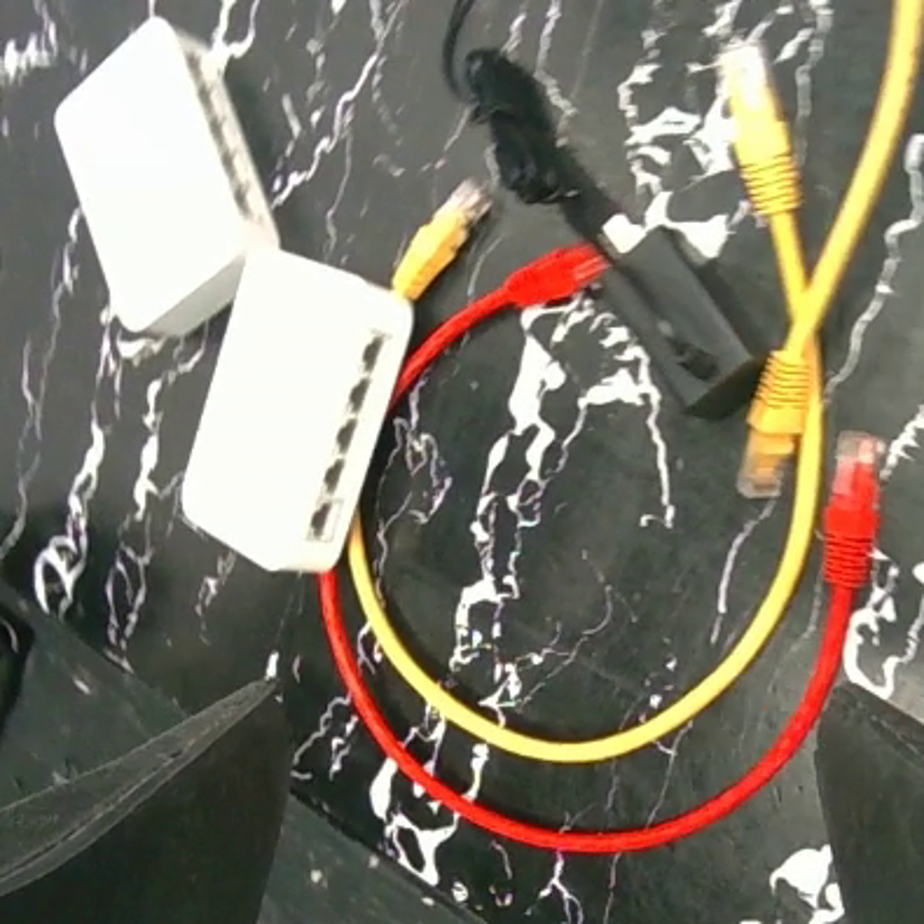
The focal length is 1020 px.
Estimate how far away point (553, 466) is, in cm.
33.9
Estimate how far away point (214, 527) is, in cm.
36.9
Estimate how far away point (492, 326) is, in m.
0.35
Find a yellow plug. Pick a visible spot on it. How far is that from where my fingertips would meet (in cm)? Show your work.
Where the fingertips would meet: at (509, 692), depth ≈ 14.9 cm
Yellow plug: at (440, 239), depth ≈ 34.3 cm
Forward = object depth - fingertip depth = 34.3 - 14.9 = 19.4 cm
Right of the fingertips ≈ -3.4 cm
Down from the fingertips ≈ -13.0 cm
Distance = √(forward² + right² + down²) = √(19.4² + (-3.4)² + (-13.0)²) = 23.6 cm
